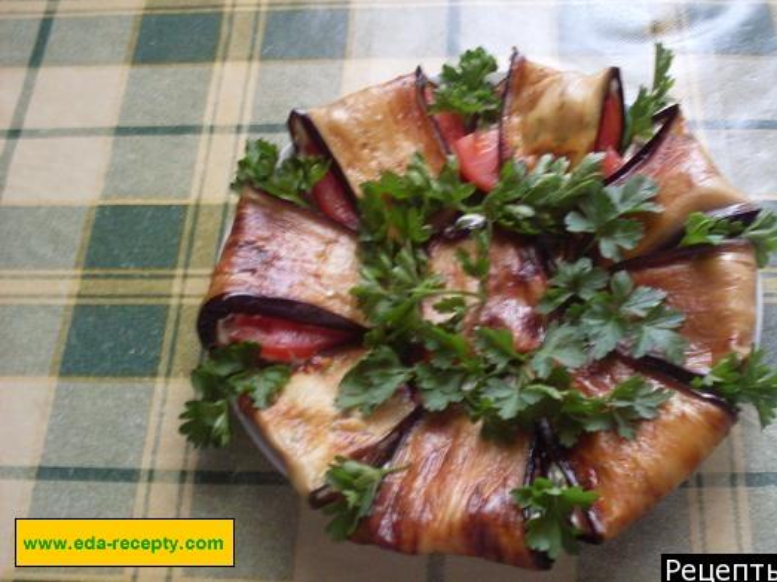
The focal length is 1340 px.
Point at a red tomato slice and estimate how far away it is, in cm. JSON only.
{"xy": [281, 336], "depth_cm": 56.0}
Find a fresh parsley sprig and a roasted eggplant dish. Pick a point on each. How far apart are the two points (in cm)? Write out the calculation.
Fresh parsley sprig: at (608, 315), depth ≈ 54.6 cm
Roasted eggplant dish: at (485, 308), depth ≈ 56.6 cm
Offset across the image ≈ 5.0 cm
Depth offset = 56.6 - 54.6 = 2.0 cm
Straight-line distance = √(offset across the image² + depth offset²) = √(5.0² + 2.0²) = 5.4 cm
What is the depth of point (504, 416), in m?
0.52
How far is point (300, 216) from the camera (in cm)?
58.1
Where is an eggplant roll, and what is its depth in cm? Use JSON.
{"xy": [453, 493], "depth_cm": 52.1}
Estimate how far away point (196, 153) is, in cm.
69.2
